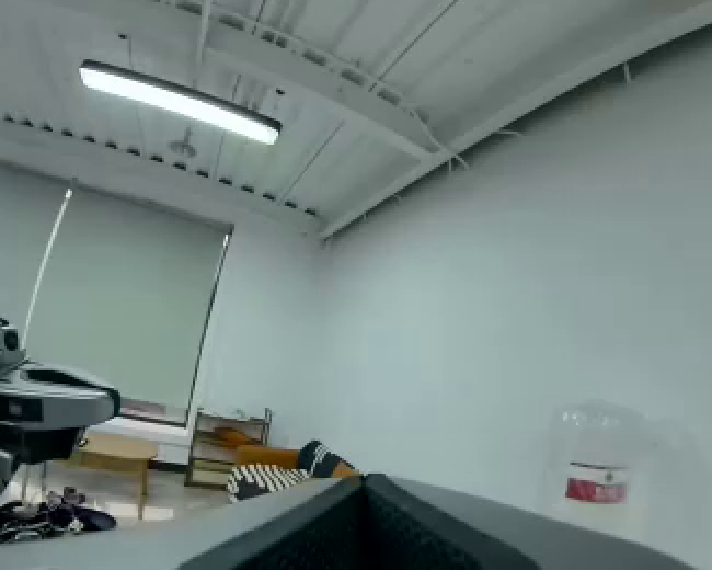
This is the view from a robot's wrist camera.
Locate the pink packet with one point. not visible
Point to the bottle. 599,463
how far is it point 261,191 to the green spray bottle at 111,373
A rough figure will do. green spray bottle not found
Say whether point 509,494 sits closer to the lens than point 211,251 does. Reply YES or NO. YES
